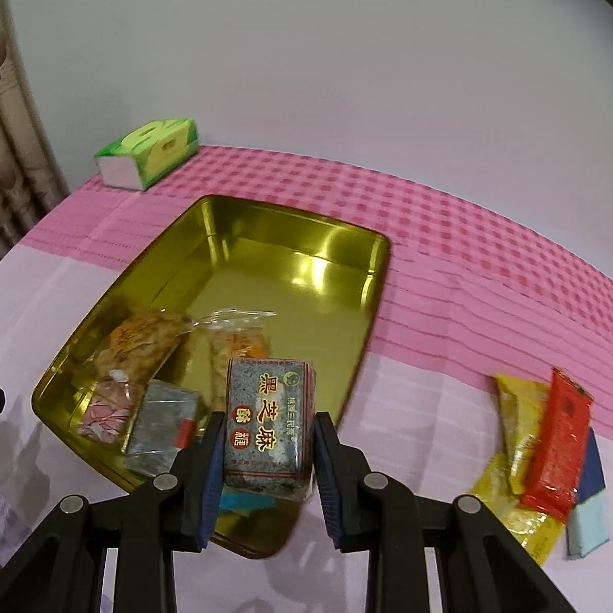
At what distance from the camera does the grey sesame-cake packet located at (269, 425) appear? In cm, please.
Approximately 10.7 centimetres.
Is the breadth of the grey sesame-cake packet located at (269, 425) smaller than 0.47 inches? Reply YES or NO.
NO.
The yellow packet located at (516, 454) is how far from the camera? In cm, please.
Approximately 15.2 centimetres.
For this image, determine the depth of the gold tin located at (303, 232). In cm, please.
Approximately 26.2 centimetres.
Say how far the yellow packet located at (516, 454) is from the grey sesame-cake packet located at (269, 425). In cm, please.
Approximately 17.4 centimetres.
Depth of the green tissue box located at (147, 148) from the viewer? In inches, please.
Approximately 13.4 inches.
